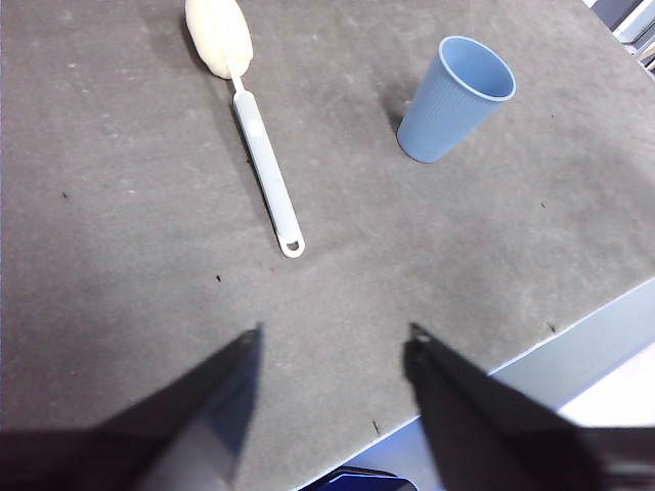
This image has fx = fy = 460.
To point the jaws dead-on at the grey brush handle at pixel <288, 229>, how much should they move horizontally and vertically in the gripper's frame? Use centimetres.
Go 4 centimetres to the left and 5 centimetres down.
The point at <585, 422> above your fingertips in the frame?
No.
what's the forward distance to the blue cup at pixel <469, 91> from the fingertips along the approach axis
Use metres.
Close to 0.33 metres.
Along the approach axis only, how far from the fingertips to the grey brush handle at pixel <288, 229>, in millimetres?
253 millimetres in the pointing direction.
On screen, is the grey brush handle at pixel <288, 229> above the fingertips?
Yes.
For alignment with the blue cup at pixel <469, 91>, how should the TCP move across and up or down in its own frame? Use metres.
In gripper coordinates, pointing the fingers straight at the blue cup at pixel <469, 91> calls for a shift of 0.12 metres to the right and 0.05 metres up.
